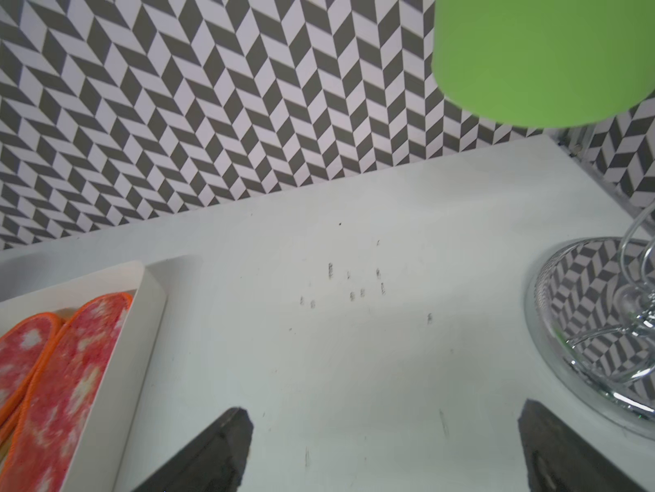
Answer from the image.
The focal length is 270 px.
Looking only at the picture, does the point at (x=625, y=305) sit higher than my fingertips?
Yes
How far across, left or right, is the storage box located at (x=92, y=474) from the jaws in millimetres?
187 mm to the left
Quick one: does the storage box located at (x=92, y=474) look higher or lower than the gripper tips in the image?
Lower
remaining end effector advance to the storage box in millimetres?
Roughly 41 mm
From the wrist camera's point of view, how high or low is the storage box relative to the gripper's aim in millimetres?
119 mm down
